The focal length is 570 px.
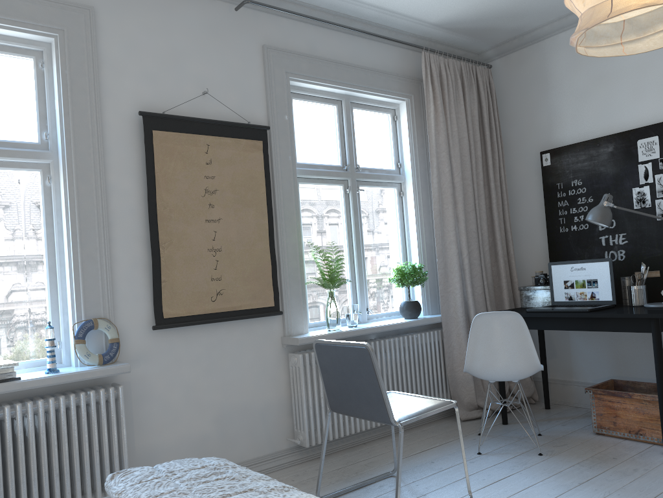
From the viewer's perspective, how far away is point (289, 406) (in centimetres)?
346

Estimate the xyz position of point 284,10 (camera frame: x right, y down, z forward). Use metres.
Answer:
(-0.28, -1.46, 3.38)

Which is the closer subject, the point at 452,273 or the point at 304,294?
the point at 304,294

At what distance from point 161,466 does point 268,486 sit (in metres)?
0.40

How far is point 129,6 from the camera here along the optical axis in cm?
303

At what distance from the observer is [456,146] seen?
4.18 meters

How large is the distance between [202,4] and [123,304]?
1759 millimetres

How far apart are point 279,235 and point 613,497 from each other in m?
2.19

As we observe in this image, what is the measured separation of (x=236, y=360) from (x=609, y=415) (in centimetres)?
225

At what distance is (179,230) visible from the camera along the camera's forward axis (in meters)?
3.07

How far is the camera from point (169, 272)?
3.02m

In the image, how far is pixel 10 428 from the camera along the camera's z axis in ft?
7.98

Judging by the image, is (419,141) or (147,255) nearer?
(147,255)

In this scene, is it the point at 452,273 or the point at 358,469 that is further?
the point at 452,273

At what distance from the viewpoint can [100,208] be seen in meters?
2.84

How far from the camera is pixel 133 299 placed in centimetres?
293

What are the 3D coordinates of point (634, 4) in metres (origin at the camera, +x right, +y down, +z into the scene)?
(0.64, -0.53, 1.20)

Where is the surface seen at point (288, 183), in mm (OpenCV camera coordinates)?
(-266, -471, 3545)

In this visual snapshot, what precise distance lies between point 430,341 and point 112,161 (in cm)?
240

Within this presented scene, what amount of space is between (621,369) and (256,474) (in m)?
3.28

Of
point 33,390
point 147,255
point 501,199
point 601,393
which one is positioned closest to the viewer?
point 33,390

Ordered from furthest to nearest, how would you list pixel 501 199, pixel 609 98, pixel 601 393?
pixel 501 199 → pixel 609 98 → pixel 601 393

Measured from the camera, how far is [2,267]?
106 inches
